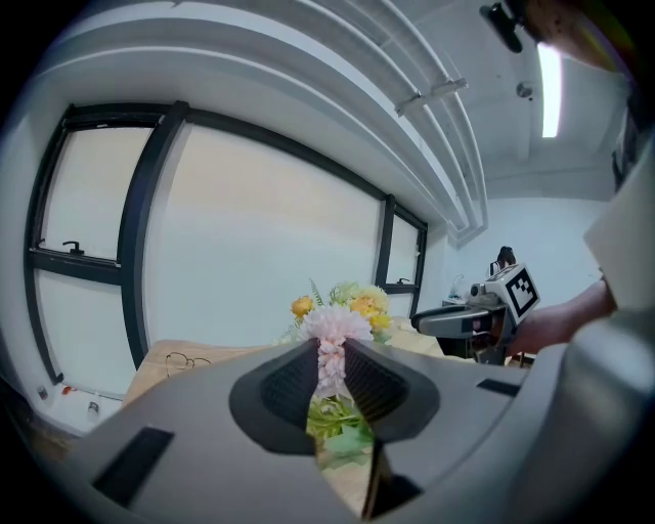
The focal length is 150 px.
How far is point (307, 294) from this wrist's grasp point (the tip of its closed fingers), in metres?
0.943

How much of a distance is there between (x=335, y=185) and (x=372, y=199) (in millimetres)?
421

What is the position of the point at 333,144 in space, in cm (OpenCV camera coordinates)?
(2.8, -72.6, 81.6)

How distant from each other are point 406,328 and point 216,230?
3.928 feet

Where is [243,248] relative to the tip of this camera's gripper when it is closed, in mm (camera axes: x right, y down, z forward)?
(-473, -131, 667)

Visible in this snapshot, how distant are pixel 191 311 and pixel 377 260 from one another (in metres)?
1.420

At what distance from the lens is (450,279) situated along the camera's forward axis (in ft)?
6.955

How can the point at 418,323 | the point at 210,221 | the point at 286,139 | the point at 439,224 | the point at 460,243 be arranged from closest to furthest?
the point at 418,323, the point at 210,221, the point at 286,139, the point at 439,224, the point at 460,243

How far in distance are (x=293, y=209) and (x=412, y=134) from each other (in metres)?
1.029

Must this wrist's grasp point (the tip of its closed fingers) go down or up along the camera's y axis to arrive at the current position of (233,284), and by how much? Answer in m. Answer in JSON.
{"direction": "down", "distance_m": 0.064}

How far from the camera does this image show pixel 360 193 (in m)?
1.236

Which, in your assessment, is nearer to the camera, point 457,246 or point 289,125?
point 289,125

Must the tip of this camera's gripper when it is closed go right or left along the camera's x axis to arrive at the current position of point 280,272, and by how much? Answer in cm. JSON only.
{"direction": "left", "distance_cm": 29.7}

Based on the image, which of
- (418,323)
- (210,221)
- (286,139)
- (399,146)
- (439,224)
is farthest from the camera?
(439,224)

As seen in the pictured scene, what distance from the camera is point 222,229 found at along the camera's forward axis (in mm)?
707

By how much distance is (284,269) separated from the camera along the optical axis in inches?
36.28

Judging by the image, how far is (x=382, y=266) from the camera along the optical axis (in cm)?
136.6

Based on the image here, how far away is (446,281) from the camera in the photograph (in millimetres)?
1973

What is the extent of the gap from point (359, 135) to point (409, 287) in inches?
65.16

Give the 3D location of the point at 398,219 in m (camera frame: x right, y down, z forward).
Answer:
(0.750, -0.460, 1.537)

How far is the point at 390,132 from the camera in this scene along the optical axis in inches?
33.46

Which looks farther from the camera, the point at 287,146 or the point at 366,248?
the point at 366,248

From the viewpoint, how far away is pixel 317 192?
1.005 meters

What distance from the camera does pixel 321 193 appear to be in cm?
102.5

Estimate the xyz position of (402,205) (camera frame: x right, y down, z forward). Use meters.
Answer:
(0.795, -0.615, 1.507)

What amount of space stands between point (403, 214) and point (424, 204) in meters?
0.235

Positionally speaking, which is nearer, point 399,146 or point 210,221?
point 210,221
